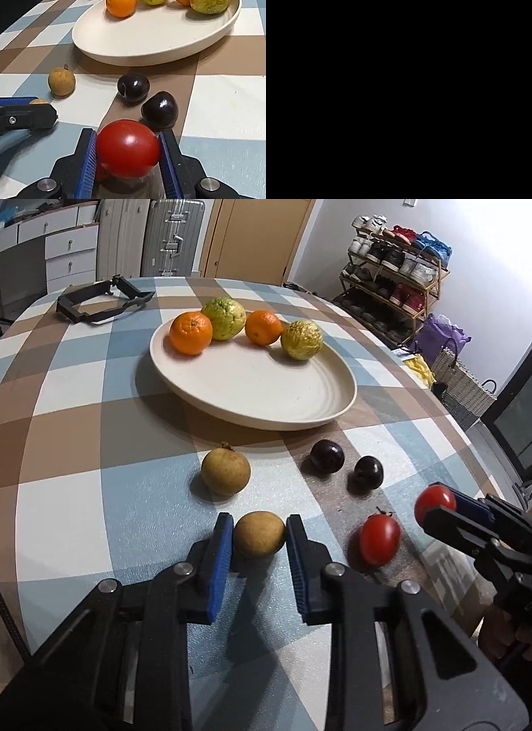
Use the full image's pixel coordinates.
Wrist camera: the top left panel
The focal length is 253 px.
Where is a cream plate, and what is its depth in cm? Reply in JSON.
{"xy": [148, 43], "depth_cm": 28.1}
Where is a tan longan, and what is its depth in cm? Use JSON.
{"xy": [62, 81], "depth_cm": 24.0}
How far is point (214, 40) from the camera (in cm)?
22.1
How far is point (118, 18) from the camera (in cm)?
35.5
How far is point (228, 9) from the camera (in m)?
0.28
